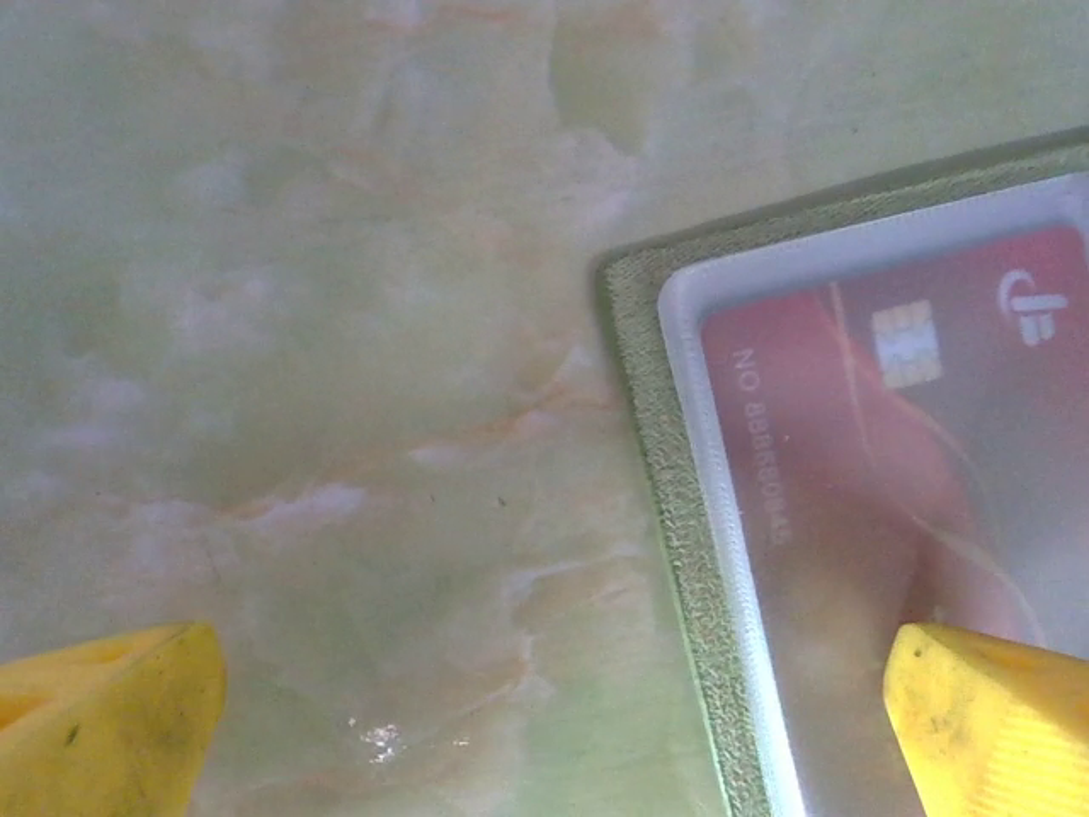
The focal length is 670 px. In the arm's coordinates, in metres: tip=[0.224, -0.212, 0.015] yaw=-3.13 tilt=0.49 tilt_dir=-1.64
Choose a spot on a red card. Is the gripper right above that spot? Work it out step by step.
Red card: pixel (885, 496)
Where the gripper would land: (551, 607)
Error right in the picture ≈ 0.049 m
Error up in the picture ≈ 0.016 m
Picture right, in the arm's axes = (cos(yaw), sin(yaw)) = (cos(-3.13), sin(-3.13)) = (-1.000, -0.012)
Picture up, in the arm's axes = (-sin(yaw), cos(yaw)) = (0.012, -1.000)
Move = error right · picture right + error up · picture up = 0.049 · (-1.000, -0.012) + 0.016 · (0.012, -1.000) = (-0.049, -0.017) m
New position = tip + move = (0.224, -0.212) + (-0.049, -0.017) = (0.175, -0.229) m
Distance to move = √((-0.049)² + (-0.017)²) = 0.052 m
Lined up (within 0.02 m)? 0.052 ≥ 0.02, so no
